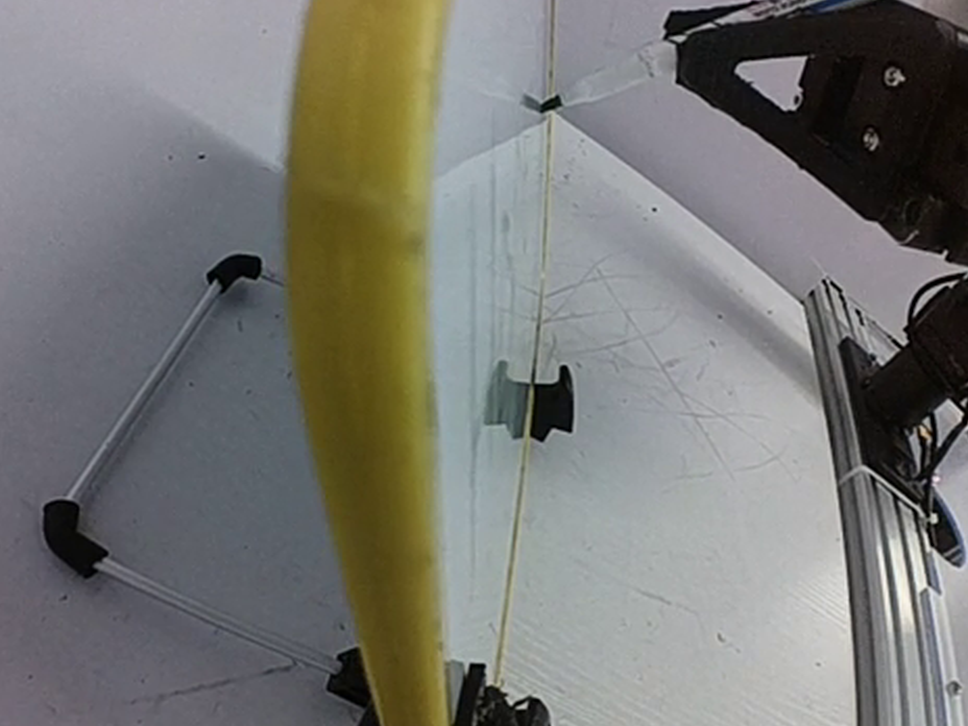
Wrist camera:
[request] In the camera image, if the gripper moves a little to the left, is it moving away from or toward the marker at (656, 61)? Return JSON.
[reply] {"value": "away from"}
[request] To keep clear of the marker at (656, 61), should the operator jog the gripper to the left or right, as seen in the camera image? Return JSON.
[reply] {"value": "left"}
